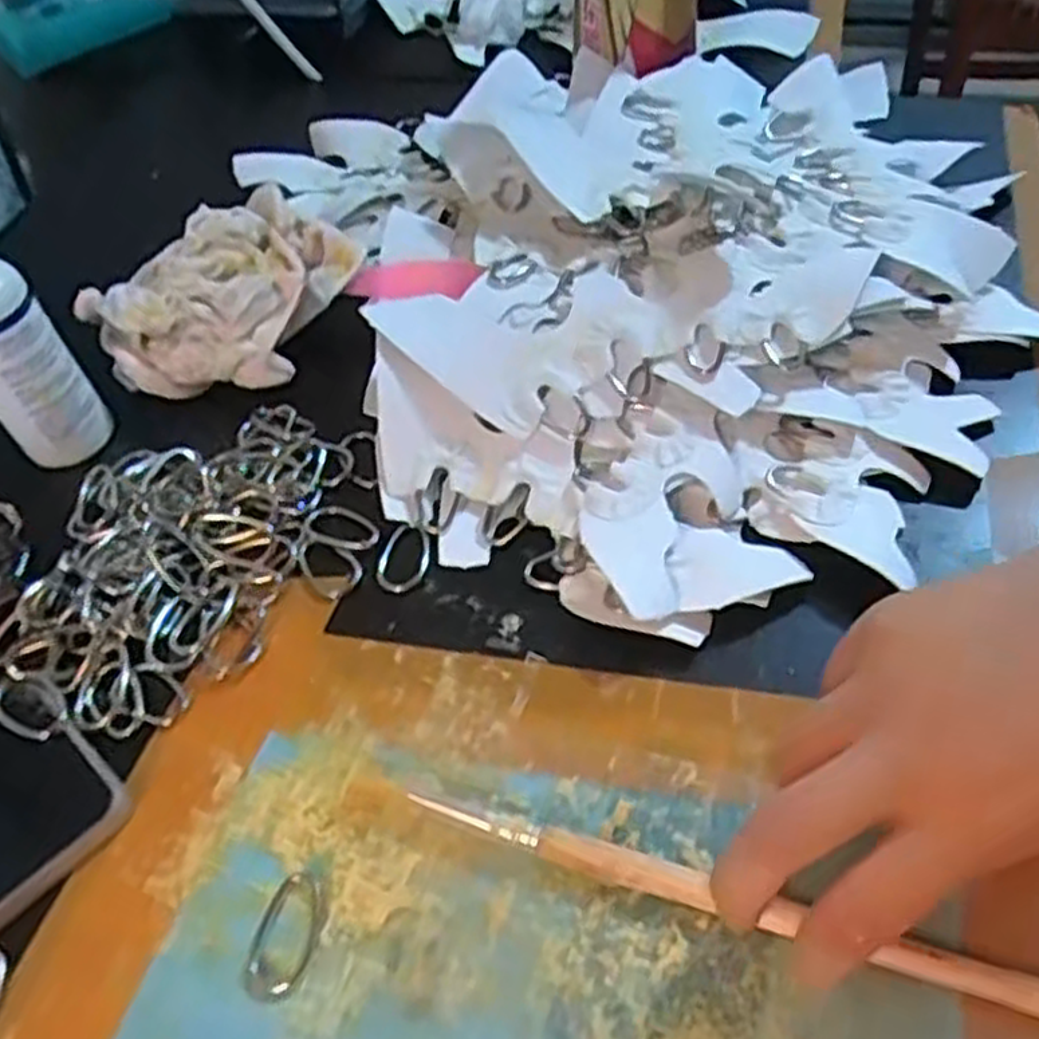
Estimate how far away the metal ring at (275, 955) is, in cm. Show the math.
Endpoints: (317, 876), (256, 1000)
Real span: about 4.3 cm
Span in pixels = sqrt((317 - 256)^2 + (1000 - 876)^2) = 138 px
Focal length: about 960 px
Depth = focal length * real span / span in pixels = 960 * 4.3 / 138 = 29.9 cm
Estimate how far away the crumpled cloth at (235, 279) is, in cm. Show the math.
Endpoints: (120, 382), (337, 228)
Real span: about 12.7 cm
Span in pixels = sqrt((337 - 120)^2 + (382 - 228)^2) = 266 px
Depth = focal length * real span / span in pixels = 960 * 12.7 / 266 = 45.8 cm
